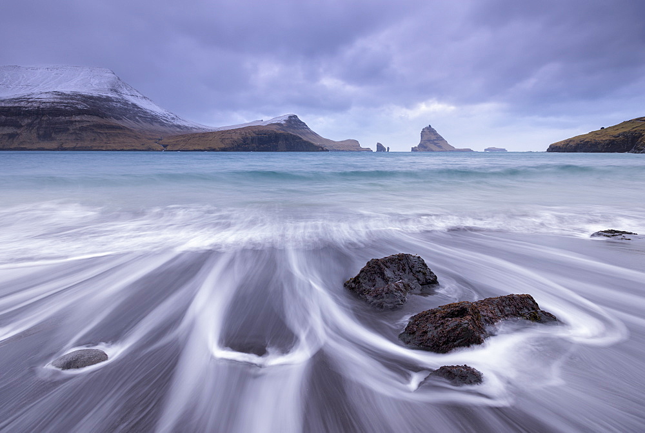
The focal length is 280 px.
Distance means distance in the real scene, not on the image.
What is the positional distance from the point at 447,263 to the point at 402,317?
1.87 meters

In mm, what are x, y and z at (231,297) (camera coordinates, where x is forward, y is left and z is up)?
(3355, 1086, -974)

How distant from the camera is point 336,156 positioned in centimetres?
6962

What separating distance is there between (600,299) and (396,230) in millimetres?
3569

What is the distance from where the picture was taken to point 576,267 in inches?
163

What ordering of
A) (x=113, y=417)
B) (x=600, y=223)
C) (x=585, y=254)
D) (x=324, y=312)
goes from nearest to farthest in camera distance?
1. (x=113, y=417)
2. (x=324, y=312)
3. (x=585, y=254)
4. (x=600, y=223)

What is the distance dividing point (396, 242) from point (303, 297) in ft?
8.91

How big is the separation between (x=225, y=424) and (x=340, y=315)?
1496 mm

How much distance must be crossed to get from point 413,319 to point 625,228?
7.20 metres

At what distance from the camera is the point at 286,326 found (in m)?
2.78

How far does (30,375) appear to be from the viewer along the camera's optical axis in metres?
2.09

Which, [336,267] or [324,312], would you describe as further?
[336,267]

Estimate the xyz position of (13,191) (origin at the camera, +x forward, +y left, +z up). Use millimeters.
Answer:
(11922, 13137, 1043)

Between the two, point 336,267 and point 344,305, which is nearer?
point 344,305

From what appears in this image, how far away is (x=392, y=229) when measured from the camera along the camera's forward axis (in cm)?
645

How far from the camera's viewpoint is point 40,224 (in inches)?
262

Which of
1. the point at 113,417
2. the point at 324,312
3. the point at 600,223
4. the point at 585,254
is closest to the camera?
the point at 113,417

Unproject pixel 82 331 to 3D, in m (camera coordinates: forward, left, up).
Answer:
(2.66, 2.28, -1.09)

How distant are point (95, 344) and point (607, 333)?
4627 millimetres

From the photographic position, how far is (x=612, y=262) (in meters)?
4.22

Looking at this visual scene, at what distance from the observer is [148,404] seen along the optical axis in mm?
1865

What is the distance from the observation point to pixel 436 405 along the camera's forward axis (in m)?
1.80

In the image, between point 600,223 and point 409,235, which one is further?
point 600,223
